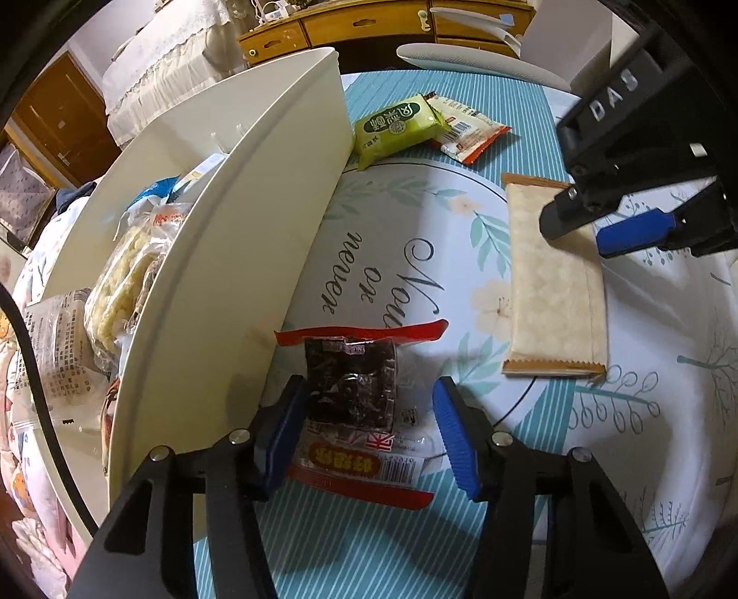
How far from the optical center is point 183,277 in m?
0.075

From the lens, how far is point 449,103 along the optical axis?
17.5cm

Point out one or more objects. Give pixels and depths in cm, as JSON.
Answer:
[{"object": "dark snack packet", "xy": [353, 391], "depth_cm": 10.4}]

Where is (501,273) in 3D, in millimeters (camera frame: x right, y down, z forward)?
(68, -20, 132)

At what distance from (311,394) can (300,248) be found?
8.0 centimetres

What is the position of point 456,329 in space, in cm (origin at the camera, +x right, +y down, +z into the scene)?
(4.1, 0.8, 12.7)

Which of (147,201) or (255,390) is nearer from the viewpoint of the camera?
(255,390)

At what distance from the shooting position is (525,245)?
0.404ft

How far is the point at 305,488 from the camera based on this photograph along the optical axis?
112 mm

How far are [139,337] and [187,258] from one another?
0.094ft

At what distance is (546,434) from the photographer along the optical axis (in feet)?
0.326

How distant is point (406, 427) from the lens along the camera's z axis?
0.115 m

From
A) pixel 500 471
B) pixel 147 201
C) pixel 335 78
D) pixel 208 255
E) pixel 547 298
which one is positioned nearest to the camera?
pixel 500 471

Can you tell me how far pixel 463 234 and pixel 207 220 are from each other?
0.409 ft

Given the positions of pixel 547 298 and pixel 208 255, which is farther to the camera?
pixel 547 298

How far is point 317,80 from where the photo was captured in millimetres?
114

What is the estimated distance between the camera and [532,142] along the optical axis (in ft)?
0.538

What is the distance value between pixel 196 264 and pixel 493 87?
316 millimetres
